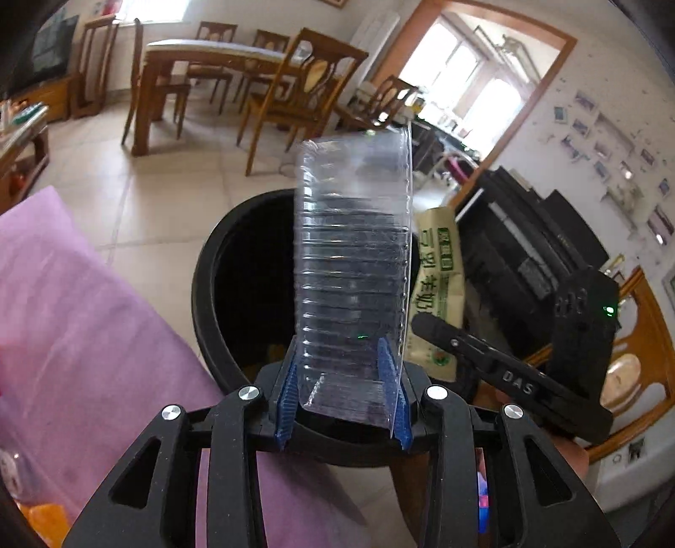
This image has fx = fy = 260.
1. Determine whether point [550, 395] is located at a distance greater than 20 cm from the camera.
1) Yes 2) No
2
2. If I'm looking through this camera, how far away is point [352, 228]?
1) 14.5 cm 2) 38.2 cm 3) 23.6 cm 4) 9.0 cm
4
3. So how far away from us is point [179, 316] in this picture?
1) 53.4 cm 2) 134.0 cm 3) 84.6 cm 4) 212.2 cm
3
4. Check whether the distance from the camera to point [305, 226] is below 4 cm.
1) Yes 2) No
2
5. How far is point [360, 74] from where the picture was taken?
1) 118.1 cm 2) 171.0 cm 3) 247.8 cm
3
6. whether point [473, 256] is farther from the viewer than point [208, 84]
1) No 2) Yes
1
